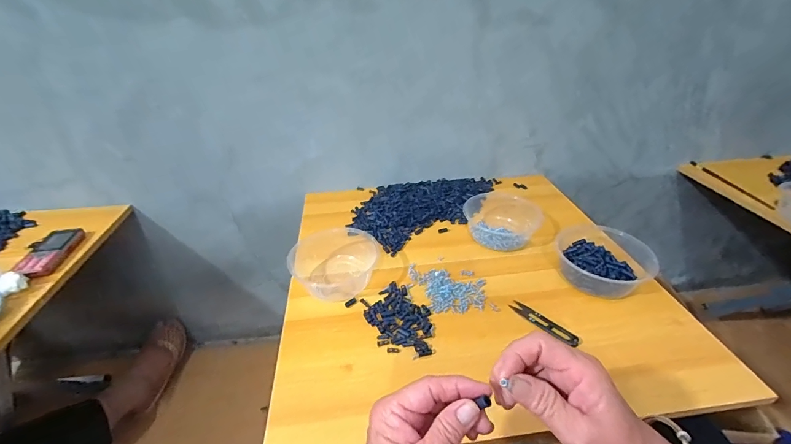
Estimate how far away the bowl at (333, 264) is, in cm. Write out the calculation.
Edge pixels: (286, 258), (379, 258)
Physical size ≈ 15.9 cm
Size in pixels = 379 - 286 = 93 px
Focal length ≈ 350 px
Depth = focal length · physical size / size in pixels = 350 · 15.9 / 93 = 59.8 cm
